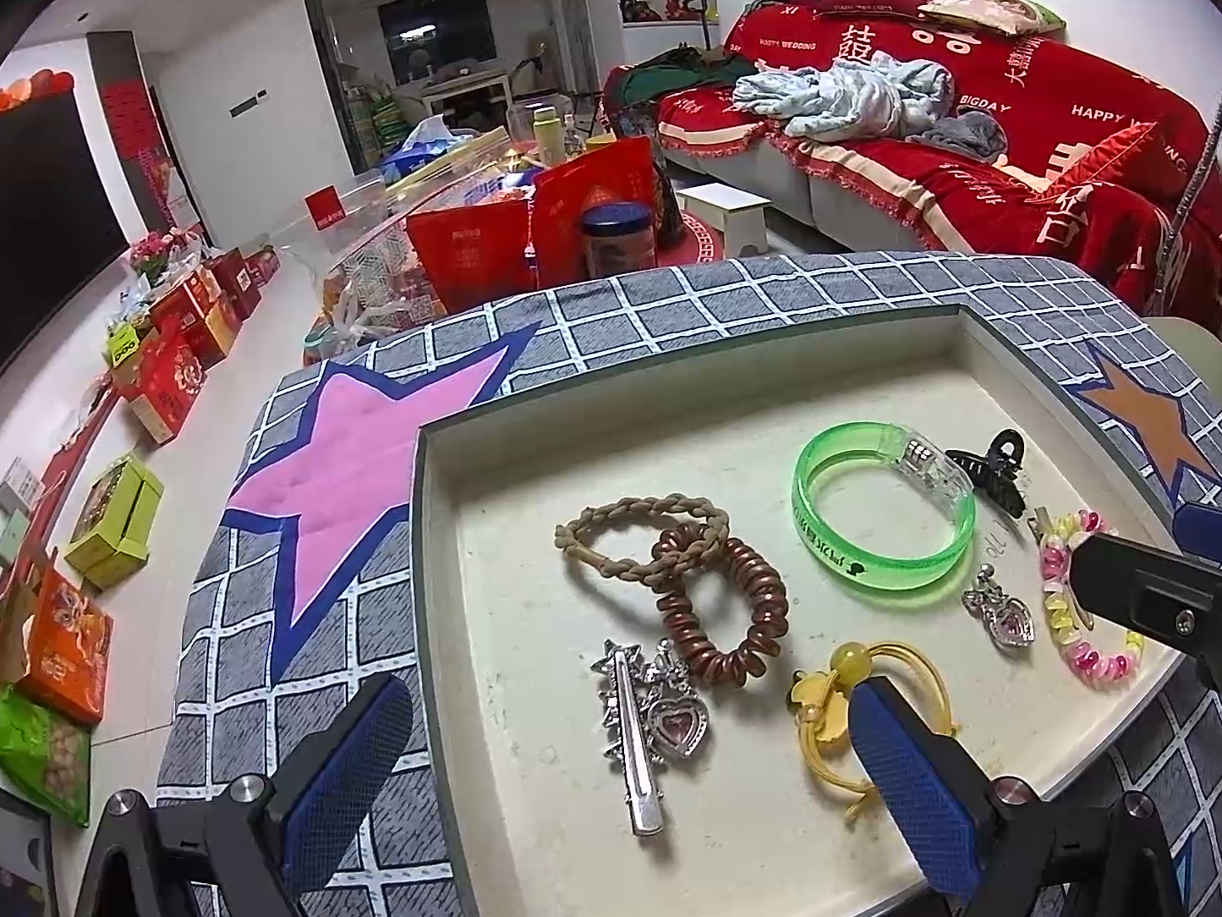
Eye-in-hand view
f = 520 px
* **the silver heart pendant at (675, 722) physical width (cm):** 1.7
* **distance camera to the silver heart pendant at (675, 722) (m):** 0.149
